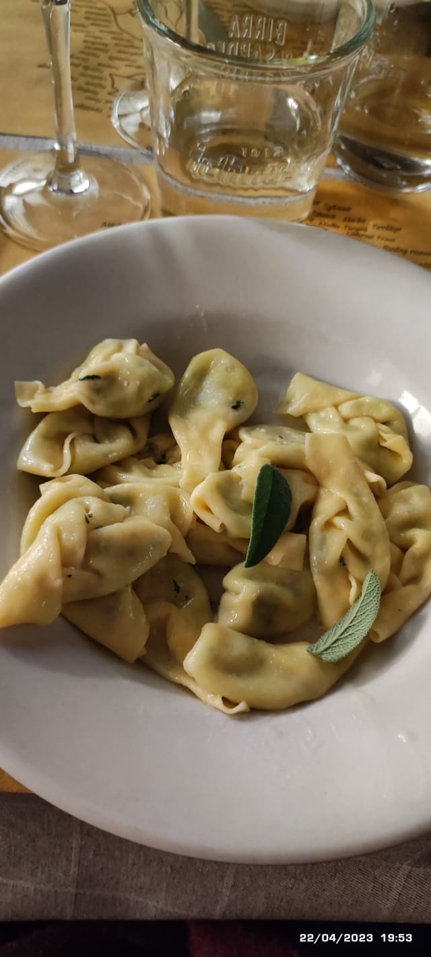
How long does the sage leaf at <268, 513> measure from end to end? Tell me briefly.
around 3.7 centimeters
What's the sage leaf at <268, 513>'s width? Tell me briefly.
It's about 1.4 centimeters across.
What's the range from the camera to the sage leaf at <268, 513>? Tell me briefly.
Somewhere near 42.8 centimeters.
